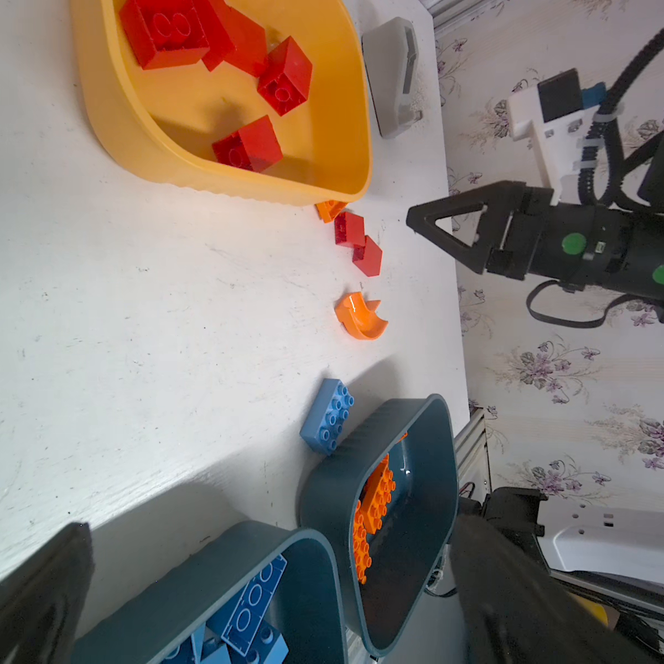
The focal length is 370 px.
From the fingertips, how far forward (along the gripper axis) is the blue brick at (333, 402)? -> 233 mm
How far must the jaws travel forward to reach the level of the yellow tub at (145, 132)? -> 146 mm
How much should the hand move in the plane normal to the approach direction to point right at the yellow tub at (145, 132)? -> 63 mm to the left and 86 mm up
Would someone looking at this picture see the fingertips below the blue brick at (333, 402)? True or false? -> true
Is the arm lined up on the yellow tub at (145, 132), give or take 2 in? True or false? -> false
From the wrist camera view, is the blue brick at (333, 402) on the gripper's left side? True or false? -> false
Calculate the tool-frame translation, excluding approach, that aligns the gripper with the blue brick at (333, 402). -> 58 mm to the right and 135 mm down
